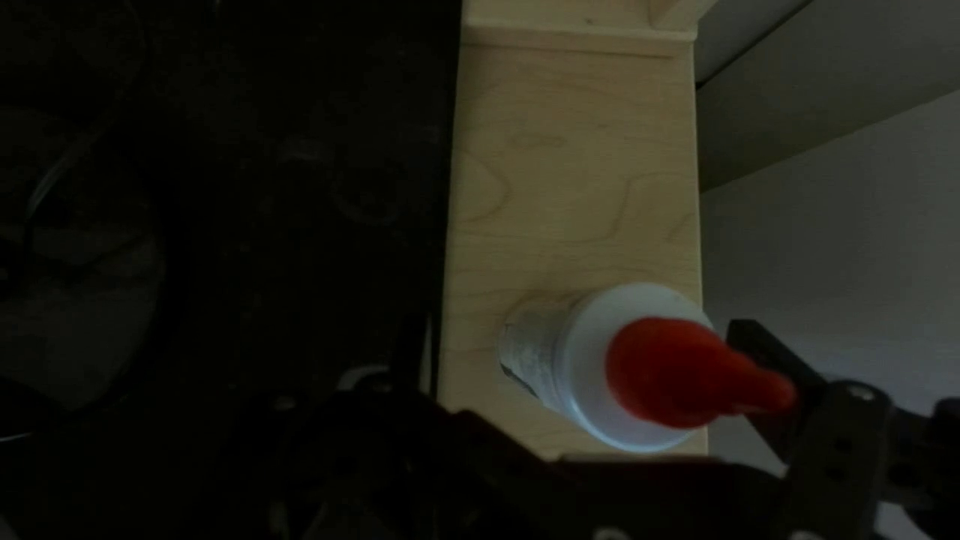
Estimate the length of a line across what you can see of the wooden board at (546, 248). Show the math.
Real size ≈ 11.1 cm
Edge pixels: (449, 243), (699, 258)
Apparent size = √((699 - 449)² + (258 - 243)²) = 250 px
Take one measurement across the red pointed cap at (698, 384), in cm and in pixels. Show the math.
Real size ≈ 2.0 cm
Edge pixels: (687, 428), (713, 332)
Apparent size = √((713 - 687)² + (428 - 332)²) = 99 px
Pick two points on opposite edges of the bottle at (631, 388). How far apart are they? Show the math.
Real size ≈ 3.9 cm
Edge pixels: (600, 439), (688, 299)
Apparent size = √((688 - 600)² + (439 - 299)²) = 165 px
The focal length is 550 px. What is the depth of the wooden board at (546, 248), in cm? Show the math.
Depth = focal length × real size / apparent size = 550 × 11.1 / 250 = 24.4 cm
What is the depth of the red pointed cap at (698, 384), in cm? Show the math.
Depth = focal length × real size / apparent size = 550 × 2.0 / 99 = 11.1 cm
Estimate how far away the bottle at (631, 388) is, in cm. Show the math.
Depth = focal length × real size / apparent size = 550 × 3.9 / 165 = 13.0 cm
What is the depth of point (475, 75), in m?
0.233
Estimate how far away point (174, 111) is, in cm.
20.8
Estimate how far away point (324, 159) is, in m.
0.217
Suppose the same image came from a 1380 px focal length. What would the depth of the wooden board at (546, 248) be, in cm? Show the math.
Depth = focal length × real size / apparent size = 1380 × 11.1 / 250 = 61.3 cm
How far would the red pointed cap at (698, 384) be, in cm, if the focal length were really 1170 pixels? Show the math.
Depth = focal length × real size / apparent size = 1170 × 2.0 / 99 = 23.6 cm
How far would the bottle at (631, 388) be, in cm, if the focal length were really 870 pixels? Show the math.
Depth = focal length × real size / apparent size = 870 × 3.9 / 165 = 20.6 cm
